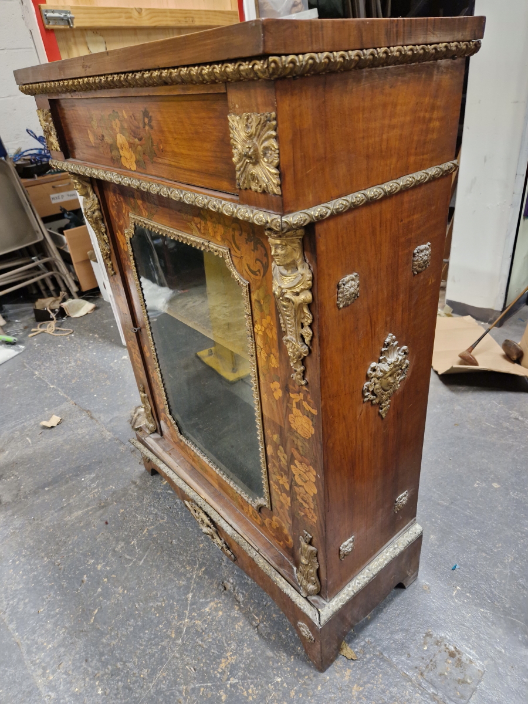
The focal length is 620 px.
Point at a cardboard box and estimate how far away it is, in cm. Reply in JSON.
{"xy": [81, 256], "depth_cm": 273.8}
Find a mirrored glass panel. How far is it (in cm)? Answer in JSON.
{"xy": [204, 348], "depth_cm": 122.2}
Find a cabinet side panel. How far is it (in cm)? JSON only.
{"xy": [352, 352], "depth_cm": 90.2}
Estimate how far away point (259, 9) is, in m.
1.93
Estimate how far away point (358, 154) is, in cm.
77.8
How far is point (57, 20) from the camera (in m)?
1.59
